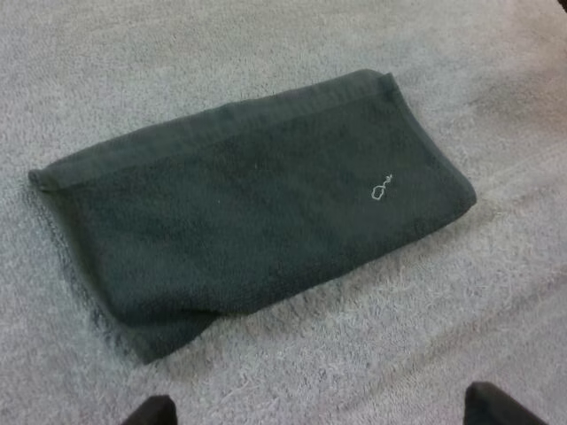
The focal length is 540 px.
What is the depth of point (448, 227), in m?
0.391
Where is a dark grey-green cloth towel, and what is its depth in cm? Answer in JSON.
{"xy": [209, 214], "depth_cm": 32.8}
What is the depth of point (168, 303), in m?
0.300
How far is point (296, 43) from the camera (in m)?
0.432
